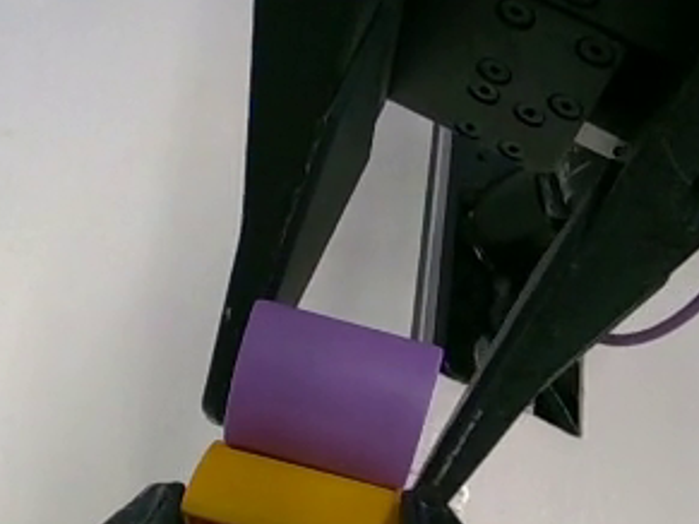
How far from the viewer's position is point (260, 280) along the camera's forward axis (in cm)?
15.9

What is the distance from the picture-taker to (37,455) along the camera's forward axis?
1.162ft

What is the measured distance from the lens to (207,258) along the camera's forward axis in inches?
17.36

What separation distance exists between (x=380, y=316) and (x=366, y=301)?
0.43 inches

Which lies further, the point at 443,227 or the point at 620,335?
the point at 620,335

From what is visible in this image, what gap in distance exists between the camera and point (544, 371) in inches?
6.02

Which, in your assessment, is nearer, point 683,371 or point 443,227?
point 443,227

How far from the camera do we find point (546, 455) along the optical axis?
53.0cm

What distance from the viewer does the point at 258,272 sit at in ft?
0.521

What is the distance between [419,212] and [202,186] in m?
0.140

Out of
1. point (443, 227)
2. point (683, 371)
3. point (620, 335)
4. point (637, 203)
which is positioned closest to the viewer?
point (637, 203)

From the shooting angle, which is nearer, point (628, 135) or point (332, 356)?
point (332, 356)

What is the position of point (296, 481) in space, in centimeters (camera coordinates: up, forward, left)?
(-3.2, 13.5, 0.8)

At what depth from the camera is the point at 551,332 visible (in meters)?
0.150

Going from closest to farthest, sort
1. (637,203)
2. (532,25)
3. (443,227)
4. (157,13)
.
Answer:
(637,203), (532,25), (157,13), (443,227)

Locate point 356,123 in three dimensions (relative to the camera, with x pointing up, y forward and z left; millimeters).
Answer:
(23, 165, -1)

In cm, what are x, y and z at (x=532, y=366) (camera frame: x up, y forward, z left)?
(-1.7, 15.3, -3.0)

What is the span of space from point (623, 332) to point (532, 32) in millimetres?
478

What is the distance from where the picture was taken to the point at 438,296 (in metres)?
0.515

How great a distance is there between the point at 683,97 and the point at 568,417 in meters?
0.446

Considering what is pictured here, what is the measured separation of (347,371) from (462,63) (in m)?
0.068

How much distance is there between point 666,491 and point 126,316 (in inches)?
14.50

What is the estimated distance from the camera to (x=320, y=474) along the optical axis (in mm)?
136
